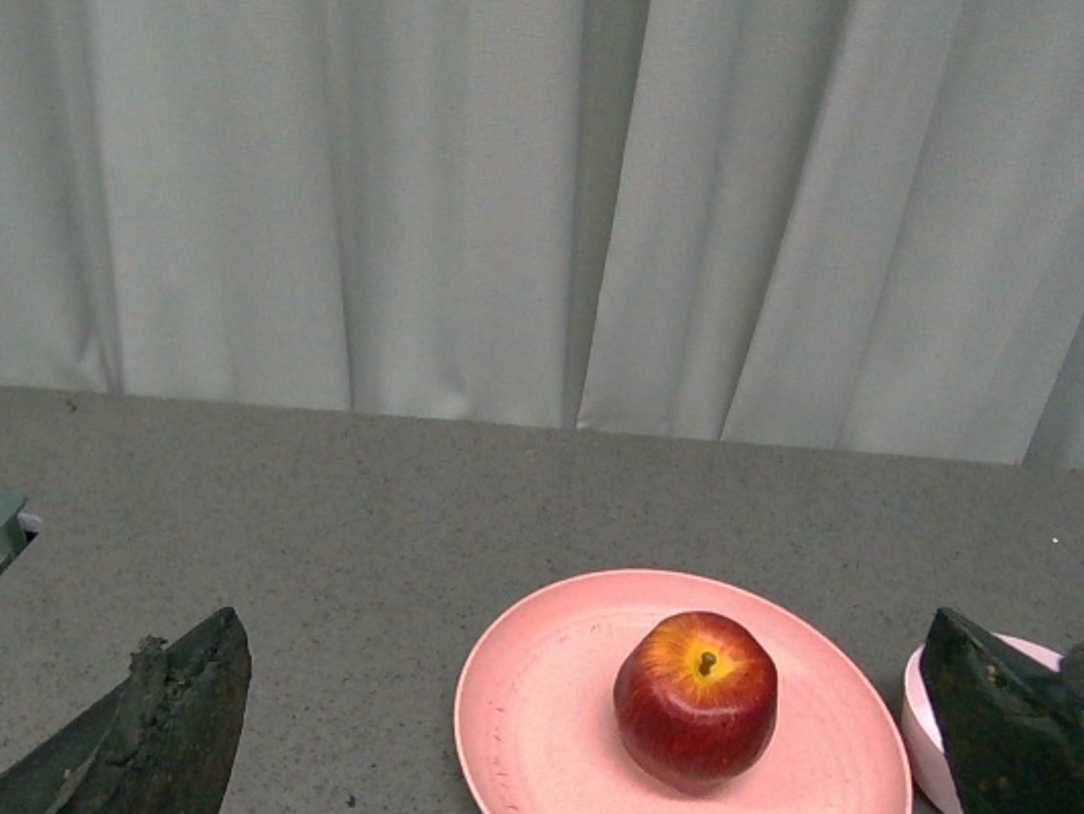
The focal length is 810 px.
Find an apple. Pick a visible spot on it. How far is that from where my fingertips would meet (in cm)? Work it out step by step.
Where the fingertips would meet: at (584, 634), depth ≈ 10.2 cm
Apple: at (695, 697), depth ≈ 37.0 cm
Forward = object depth - fingertip depth = 37.0 - 10.2 = 26.8 cm
Right of the fingertips ≈ 7.8 cm
Down from the fingertips ≈ 7.8 cm
Straight-line distance = √(forward² + right² + down²) = √(26.8² + 7.8² + 7.8²) = 29.0 cm
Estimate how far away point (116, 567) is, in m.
0.539
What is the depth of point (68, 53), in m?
0.591
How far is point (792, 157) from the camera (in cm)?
58.9
